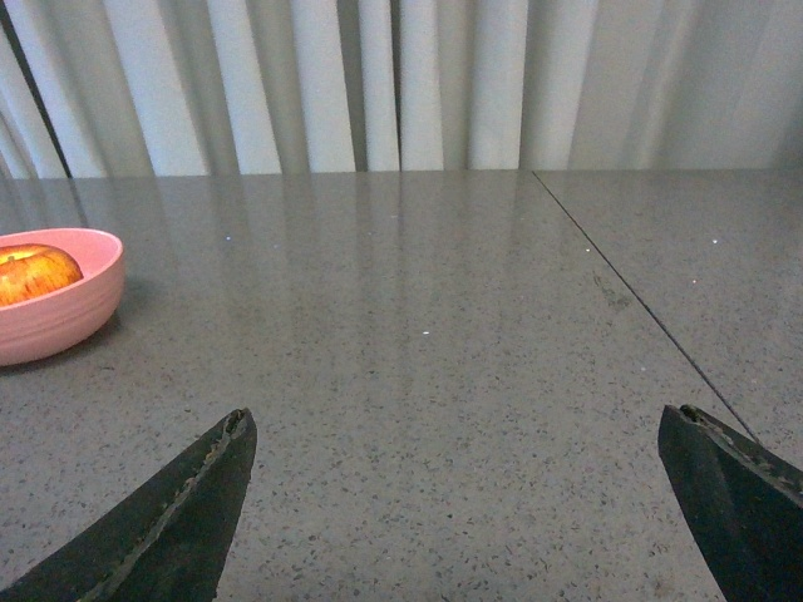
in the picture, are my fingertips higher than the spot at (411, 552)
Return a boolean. True.
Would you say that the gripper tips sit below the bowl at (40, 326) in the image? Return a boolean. True.
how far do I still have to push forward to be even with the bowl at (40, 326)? 6.7 inches forward.
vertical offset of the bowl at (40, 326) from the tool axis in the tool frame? Go 3.4 inches down.
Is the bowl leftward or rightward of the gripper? Easy: left.
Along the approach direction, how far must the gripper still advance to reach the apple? Something like 8.3 inches.
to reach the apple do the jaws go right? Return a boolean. False
